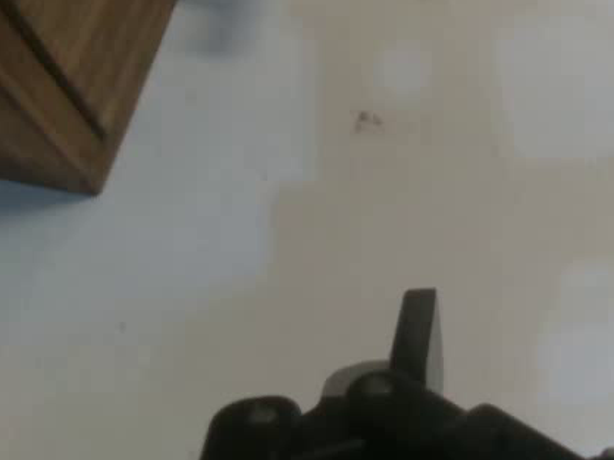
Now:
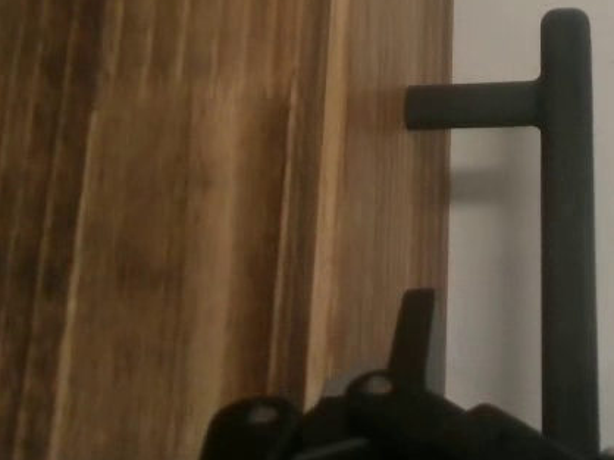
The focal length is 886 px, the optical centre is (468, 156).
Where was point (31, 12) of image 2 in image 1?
out of view
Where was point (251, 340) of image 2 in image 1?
out of view
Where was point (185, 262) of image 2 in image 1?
out of view
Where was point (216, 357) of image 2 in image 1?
out of view
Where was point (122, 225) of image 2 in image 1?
out of view
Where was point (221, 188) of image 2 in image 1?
out of view
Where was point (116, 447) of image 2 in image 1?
out of view
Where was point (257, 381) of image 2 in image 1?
out of view
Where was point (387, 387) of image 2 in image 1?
on the gripper
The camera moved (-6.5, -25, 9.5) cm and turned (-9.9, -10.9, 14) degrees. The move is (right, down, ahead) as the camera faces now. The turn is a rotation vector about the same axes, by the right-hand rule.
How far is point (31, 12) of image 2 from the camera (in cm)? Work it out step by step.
Match in image 1: out of view, so can't triangulate
Depth ~ 21.0 cm
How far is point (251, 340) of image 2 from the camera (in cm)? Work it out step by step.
Match in image 1: out of view, so can't triangulate
Depth ~ 18.2 cm
